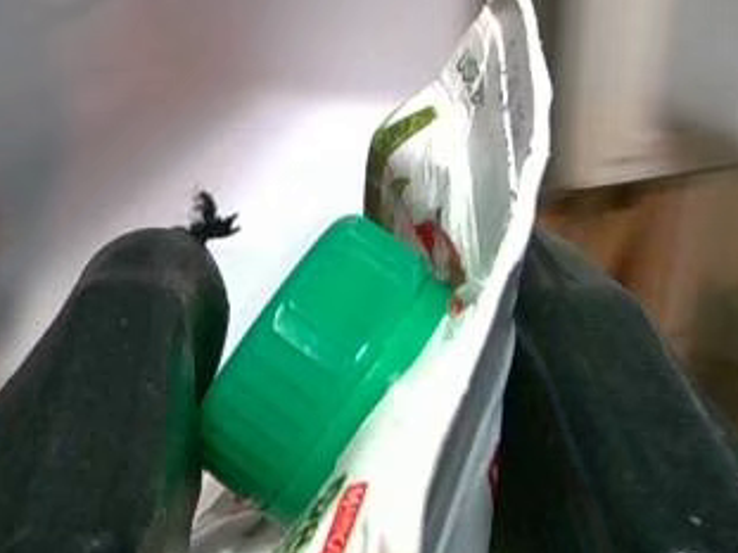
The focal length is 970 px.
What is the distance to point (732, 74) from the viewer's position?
1.273 ft

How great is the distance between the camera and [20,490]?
6.1cm

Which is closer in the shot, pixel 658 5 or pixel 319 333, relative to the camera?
pixel 319 333

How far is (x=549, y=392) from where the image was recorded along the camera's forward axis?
0.07 m

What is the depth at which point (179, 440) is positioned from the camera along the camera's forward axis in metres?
0.07

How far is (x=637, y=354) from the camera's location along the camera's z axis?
0.07 meters

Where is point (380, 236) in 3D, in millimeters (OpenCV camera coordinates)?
(1, -4, 86)

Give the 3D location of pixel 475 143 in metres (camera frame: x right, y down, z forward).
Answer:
(0.010, -0.013, 0.092)

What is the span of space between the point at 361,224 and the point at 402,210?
0.02 m

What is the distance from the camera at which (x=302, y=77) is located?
47.6 centimetres

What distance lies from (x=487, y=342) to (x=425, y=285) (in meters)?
0.01

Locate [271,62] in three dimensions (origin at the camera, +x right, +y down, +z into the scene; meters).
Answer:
(-0.049, -0.107, 0.479)

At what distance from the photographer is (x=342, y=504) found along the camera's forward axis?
0.07m

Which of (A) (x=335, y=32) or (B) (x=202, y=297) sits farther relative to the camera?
(A) (x=335, y=32)

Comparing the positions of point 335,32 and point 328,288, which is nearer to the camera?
point 328,288

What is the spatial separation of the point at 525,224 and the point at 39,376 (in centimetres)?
3.9

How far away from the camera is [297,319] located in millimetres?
79

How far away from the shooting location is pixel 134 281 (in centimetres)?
7.4

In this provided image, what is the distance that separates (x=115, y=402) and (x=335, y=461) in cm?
1.9

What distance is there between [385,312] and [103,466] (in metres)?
0.03
